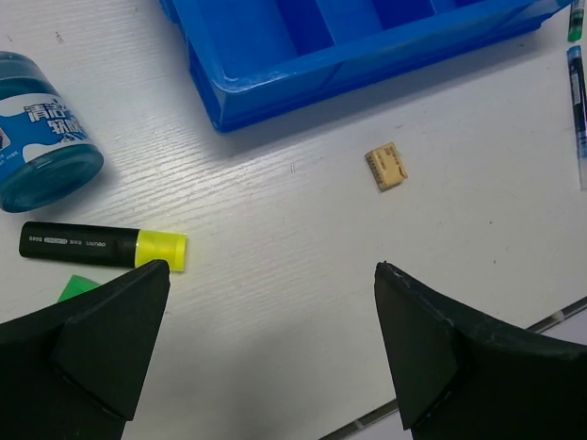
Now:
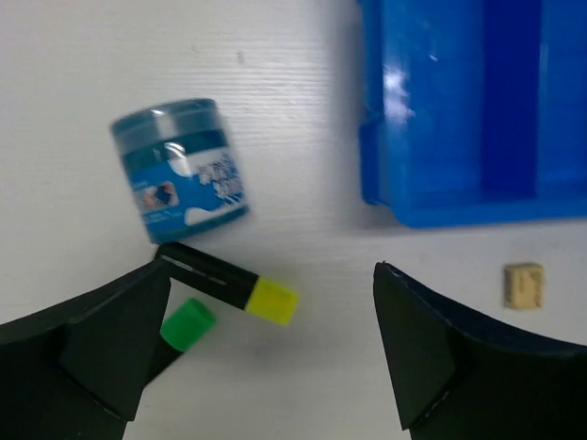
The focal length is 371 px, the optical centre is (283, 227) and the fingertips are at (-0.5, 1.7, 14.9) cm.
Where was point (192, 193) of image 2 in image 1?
[23, 131]
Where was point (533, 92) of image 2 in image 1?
out of view
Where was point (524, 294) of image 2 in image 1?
[388, 170]
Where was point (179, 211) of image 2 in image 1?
[14, 151]
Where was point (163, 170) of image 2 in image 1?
out of view
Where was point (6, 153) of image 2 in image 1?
out of view
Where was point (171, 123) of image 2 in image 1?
out of view
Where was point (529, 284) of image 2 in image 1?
[388, 159]
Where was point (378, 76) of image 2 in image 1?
out of view
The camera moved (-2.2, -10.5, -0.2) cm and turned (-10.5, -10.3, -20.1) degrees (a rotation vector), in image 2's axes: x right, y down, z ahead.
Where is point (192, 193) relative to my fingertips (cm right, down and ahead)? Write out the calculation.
Match in image 1: (23, 131)
Lens distortion: small
With the camera's turn undone = (23, 131) rotated by (10.5, 10.3, 20.1) degrees = (152, -5)
Disparity in y = -5 - 193 = -198 px
Pixels from centre = -5 - 227 = -232 px
Depth = (focal length × move down - pixels from centre × move ahead) / disparity = (371 × (-10.5) - (-232) × (-0.2)) / (-198) = (-3895.5 - 46.4) / (-198) = -3941.9 / (-198) = 19.9 cm
Right of the camera = (x - centre x) × depth / focal length = (192 - 283) × 19.9 / 371 = -4.9 cm
Down from the camera = (y - centre y) × depth / focal length = (193 - 227) × 19.9 / 371 = -1.8 cm
From the fingertips = (right, down, depth) - fingertips = (-4.9, -1.8, 19.9) - (-0.5, 1.7, 14.9) = (-4.4, -3.5, 5.0) cm
If I closed now, would that point be between the fingertips? no
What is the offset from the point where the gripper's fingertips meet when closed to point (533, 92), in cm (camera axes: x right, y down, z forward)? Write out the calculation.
Match in image 1: out of view, so can't triangulate
Depth ≈ 20.4 cm
Right of the camera ≈ 14.0 cm
Down from the camera ≈ -7.5 cm
From the fingertips = (right, down, depth) - fingertips = (14.0, -7.5, 20.4) - (-0.5, 1.7, 14.9) = (14.5, -9.2, 5.5) cm
If I closed now, would that point be between the fingertips? no
